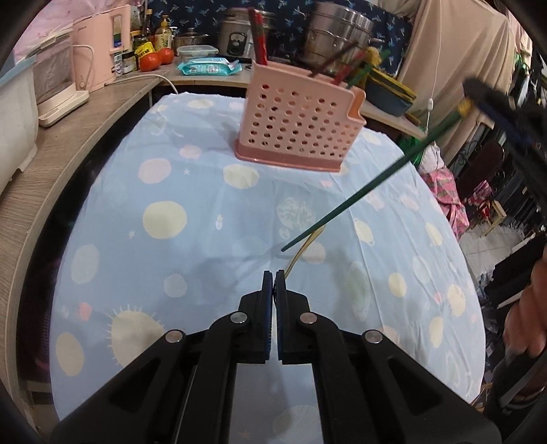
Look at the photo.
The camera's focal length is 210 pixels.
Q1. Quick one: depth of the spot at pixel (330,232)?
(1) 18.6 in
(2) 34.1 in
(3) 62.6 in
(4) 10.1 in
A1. 4

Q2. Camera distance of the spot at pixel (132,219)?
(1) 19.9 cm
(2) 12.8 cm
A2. 1

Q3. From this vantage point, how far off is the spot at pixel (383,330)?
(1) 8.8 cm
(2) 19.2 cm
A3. 2

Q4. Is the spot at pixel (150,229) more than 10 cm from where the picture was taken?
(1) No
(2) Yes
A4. 2

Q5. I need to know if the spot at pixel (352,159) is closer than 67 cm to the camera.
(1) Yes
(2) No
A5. 1

